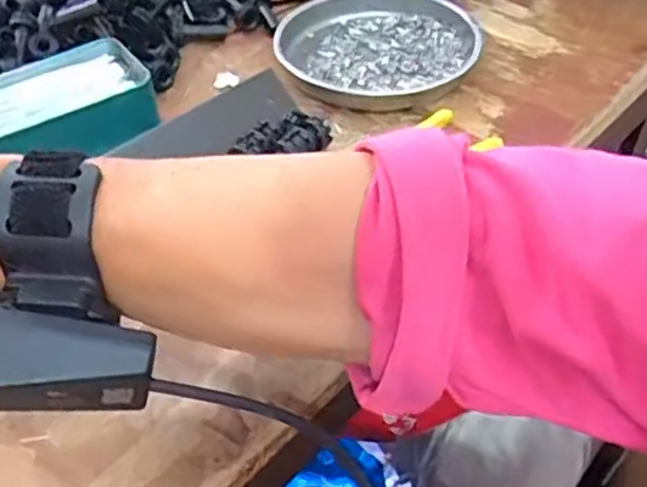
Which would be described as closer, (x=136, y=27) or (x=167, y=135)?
(x=167, y=135)

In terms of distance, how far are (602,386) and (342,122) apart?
27.5cm

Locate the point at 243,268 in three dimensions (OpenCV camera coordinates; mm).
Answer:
(-26, 8, 234)

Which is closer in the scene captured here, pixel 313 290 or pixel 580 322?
pixel 580 322

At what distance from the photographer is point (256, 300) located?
9.47 inches

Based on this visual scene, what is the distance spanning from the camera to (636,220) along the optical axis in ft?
0.698

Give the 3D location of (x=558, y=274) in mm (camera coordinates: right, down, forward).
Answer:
(68, 9, 215)

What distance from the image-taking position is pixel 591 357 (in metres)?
0.218

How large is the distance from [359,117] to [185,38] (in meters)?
0.148

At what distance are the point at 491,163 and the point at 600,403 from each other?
3.26 inches

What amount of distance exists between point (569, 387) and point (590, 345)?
2.2 cm

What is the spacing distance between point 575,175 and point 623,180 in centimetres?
1.3

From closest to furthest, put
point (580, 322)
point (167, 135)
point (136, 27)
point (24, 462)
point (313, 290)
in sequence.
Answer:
point (580, 322), point (313, 290), point (24, 462), point (167, 135), point (136, 27)

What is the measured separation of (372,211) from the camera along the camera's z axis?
9.04 inches

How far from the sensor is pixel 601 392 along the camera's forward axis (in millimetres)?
225

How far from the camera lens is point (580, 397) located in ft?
0.759

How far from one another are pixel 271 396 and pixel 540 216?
146 mm

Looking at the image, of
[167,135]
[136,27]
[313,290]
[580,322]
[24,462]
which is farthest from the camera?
[136,27]

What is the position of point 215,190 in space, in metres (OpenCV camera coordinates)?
(-0.036, -0.018, 0.242)

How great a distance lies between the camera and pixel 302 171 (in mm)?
243

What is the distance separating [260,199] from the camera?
0.237 metres

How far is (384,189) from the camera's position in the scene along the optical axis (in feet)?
0.752
